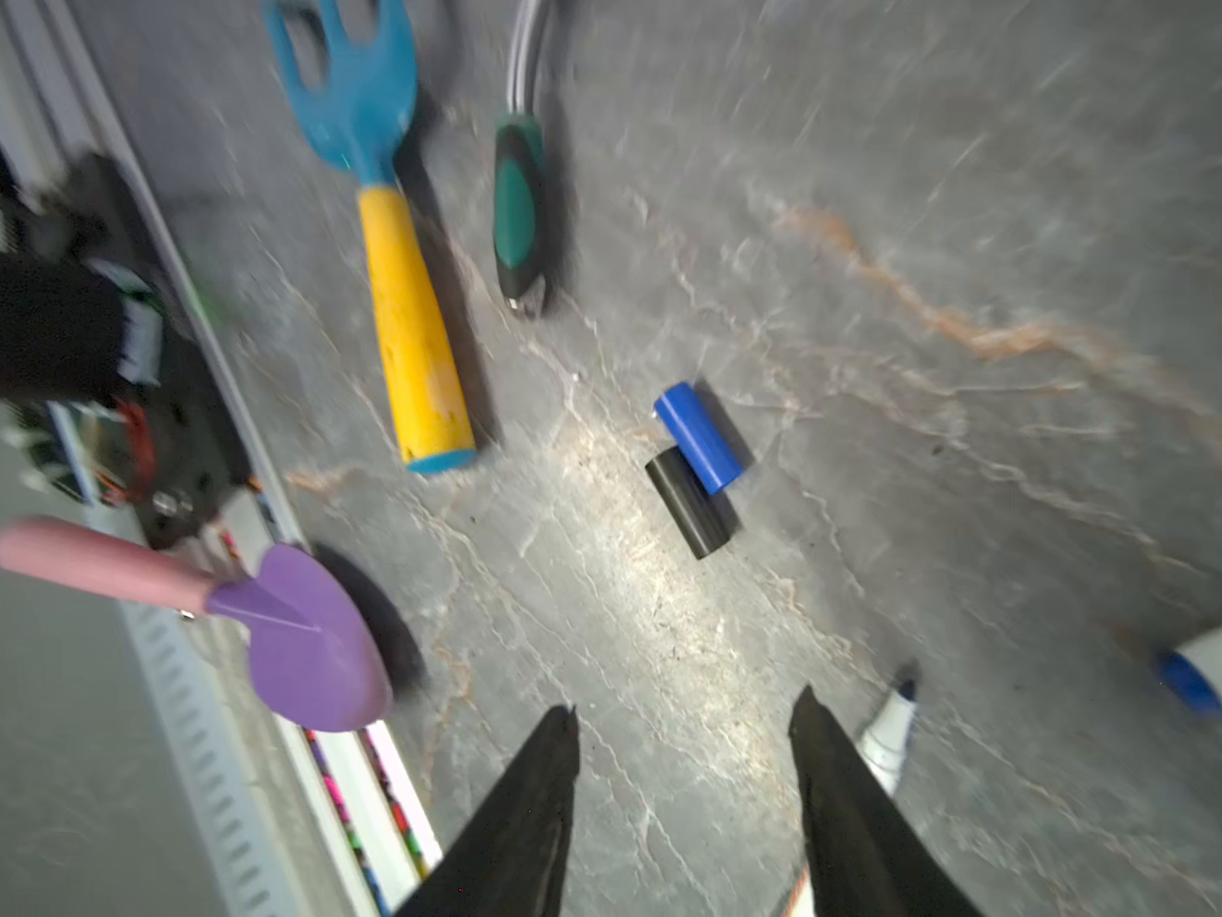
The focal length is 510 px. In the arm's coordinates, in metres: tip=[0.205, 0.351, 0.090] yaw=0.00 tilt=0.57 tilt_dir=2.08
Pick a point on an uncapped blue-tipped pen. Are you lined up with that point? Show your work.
Uncapped blue-tipped pen: pixel (887, 730)
Going straight down, the gripper lands at: (751, 609)
Gap right in the image ~ 0.041 m
Gap up in the image ~ -0.026 m
Image right, in the arm's axes = (cos(yaw), sin(yaw)) = (cos(0.00), sin(0.00)) = (1.000, 0.000)
Image up, in the arm's axes = (-sin(yaw), cos(yaw)) = (0.000, 1.000)
Move = gap right * image right + gap up * image up = 0.041 * (1.000, 0.000) + (-0.026) * (0.000, 1.000) = (0.041, -0.026) m
Goal = tip + move = (0.205, 0.351) + (0.041, -0.026) = (0.246, 0.325) m
Distance to move = sqrt(0.041**2 + (-0.026)**2) = 0.049 m
Lined up (within 0.02 m)? 0.049 >= 0.02, so no
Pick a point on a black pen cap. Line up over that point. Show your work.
Black pen cap: pixel (690, 501)
Going straight down, the gripper lands at: (751, 609)
Gap right in the image ~ -0.018 m
Gap up in the image ~ 0.034 m
Image right, in the arm's axes = (cos(yaw), sin(yaw)) = (cos(0.00), sin(0.00)) = (1.000, 0.000)
Image up, in the arm's axes = (-sin(yaw), cos(yaw)) = (0.000, 1.000)
Move = gap right * image right + gap up * image up = -0.018 * (1.000, 0.000) + 0.034 * (0.000, 1.000) = (-0.018, 0.034) m
Goal = tip + move = (0.205, 0.351) + (-0.018, 0.034) = (0.187, 0.385) m
Distance to move = sqrt((-0.018)**2 + 0.034**2) = 0.038 m
Lined up to begin with (within 0.02 m)? 0.038 >= 0.02, so no
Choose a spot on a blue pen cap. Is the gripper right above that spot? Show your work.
Blue pen cap: pixel (698, 436)
Going straight down, the gripper lands at: (751, 609)
Gap right in the image ~ -0.015 m
Gap up in the image ~ 0.054 m
Image right, in the arm's axes = (cos(yaw), sin(yaw)) = (cos(0.00), sin(0.00)) = (1.000, 0.000)
Image up, in the arm's axes = (-sin(yaw), cos(yaw)) = (0.000, 1.000)
Move = gap right * image right + gap up * image up = -0.015 * (1.000, 0.000) + 0.054 * (0.000, 1.000) = (-0.015, 0.054) m
Goal = tip + move = (0.205, 0.351) + (-0.015, 0.054) = (0.190, 0.405) m
Distance to move = sqrt((-0.015)**2 + 0.054**2) = 0.056 m
Lined up (within 0.02 m)? 0.056 >= 0.02, so no
